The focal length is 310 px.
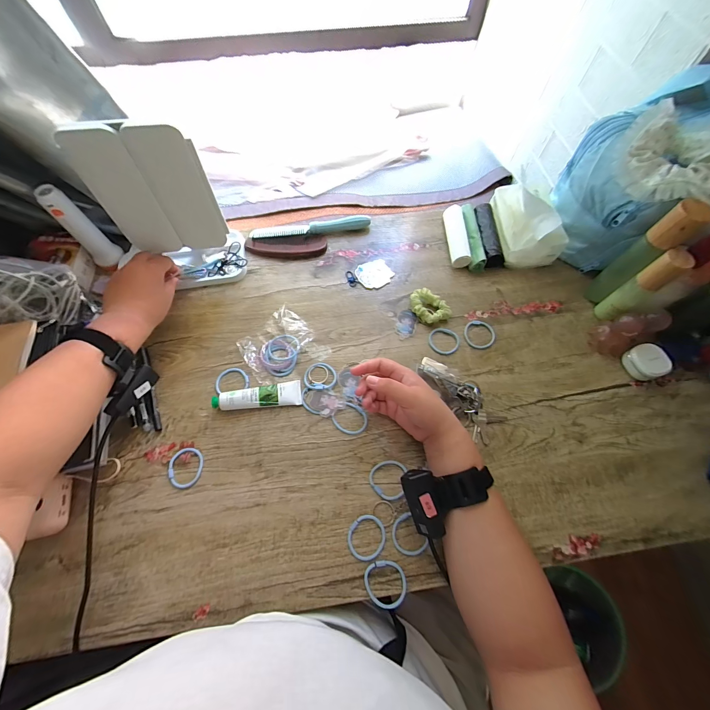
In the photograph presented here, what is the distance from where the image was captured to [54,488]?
14.94 inches

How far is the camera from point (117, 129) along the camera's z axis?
0.345 m

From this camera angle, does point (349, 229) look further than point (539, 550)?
Yes

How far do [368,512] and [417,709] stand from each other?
194mm

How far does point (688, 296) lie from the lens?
0.450 meters

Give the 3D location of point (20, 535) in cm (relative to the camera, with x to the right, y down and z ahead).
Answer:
(-26.5, 14.3, 24.8)

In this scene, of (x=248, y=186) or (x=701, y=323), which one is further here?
(x=248, y=186)

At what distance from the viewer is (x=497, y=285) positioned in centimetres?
55.4

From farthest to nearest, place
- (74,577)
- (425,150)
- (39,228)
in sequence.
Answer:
(425,150) → (39,228) → (74,577)

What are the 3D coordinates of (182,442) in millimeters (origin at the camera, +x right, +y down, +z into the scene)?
(-239, 121, 432)

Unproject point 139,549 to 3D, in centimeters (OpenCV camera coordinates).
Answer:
(-26.1, 23.5, 37.9)

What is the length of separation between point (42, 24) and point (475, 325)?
0.648m

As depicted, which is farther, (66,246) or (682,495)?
(66,246)

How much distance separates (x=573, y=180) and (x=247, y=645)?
2.323 ft

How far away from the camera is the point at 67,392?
314 millimetres

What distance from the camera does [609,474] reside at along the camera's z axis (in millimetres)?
421

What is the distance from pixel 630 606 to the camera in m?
0.974

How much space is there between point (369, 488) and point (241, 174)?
85.1 centimetres

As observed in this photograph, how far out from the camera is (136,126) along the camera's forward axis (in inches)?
13.33

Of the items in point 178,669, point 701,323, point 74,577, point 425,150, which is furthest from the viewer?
point 425,150

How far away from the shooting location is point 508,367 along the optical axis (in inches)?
19.24

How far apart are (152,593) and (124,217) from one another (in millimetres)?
477

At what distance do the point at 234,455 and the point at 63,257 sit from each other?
1.433ft
